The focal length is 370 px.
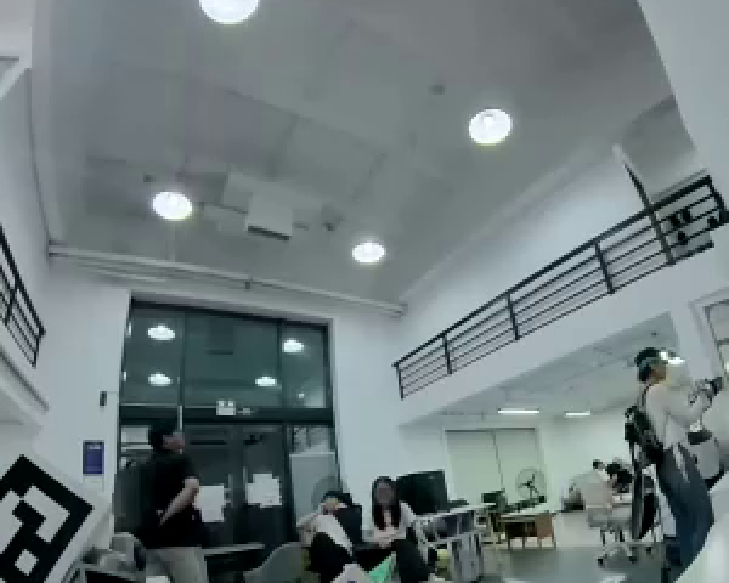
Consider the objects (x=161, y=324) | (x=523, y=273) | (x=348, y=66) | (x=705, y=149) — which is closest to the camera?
(x=705, y=149)

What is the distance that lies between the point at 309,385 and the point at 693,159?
693.8 cm

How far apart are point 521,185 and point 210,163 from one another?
14.248ft

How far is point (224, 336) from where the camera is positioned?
6236mm

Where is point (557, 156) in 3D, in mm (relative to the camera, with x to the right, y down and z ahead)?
(2550, -2032, 4774)

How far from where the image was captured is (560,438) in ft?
20.977

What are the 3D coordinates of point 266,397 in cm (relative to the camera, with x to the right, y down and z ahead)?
(-164.6, 163.9, 597.7)

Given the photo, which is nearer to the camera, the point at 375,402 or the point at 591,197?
the point at 591,197

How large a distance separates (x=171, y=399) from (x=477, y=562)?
4916 millimetres

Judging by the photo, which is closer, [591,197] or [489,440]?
[591,197]

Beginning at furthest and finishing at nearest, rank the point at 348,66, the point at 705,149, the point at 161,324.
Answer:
the point at 161,324
the point at 348,66
the point at 705,149

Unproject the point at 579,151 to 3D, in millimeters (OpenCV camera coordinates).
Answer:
(2696, -2027, 4434)

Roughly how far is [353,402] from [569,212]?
4535mm

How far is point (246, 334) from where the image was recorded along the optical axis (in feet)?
21.029

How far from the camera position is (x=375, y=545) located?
240.5 centimetres

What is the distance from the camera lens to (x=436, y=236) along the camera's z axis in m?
6.266

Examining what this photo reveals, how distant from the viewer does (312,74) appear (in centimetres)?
431.5

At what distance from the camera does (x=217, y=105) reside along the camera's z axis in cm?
460.6

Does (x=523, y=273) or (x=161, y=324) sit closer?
(x=523, y=273)

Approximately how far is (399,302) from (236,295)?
303.4 cm

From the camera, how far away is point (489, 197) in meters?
5.527

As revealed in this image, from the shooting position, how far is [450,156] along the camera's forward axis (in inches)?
200.47

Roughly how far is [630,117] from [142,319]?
7.461 metres
